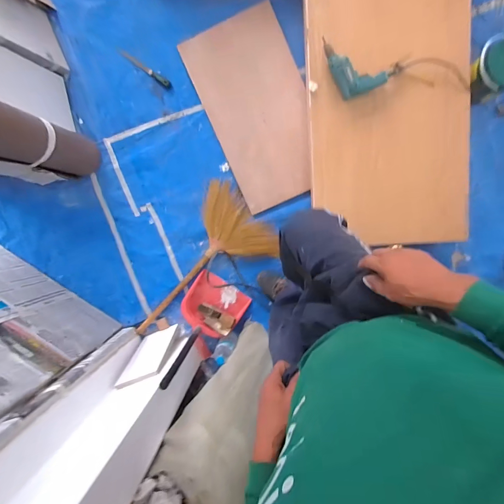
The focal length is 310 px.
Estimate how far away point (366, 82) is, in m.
1.158
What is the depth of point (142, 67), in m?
1.423
